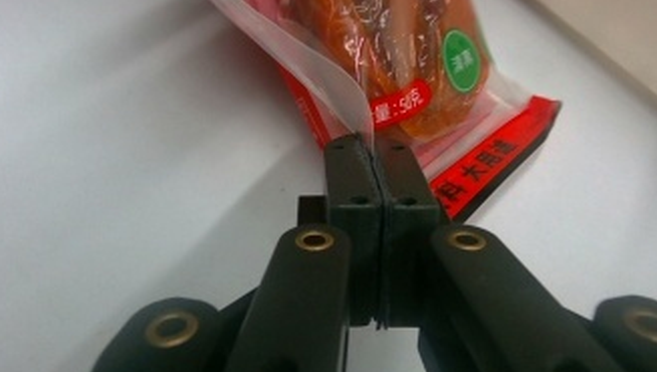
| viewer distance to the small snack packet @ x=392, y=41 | 10.3 cm |
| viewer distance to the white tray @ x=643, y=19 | 15.3 cm |
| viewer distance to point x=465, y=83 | 10.9 cm |
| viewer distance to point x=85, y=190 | 10.0 cm |
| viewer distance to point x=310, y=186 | 11.7 cm |
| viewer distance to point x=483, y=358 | 5.6 cm |
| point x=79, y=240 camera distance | 9.5 cm |
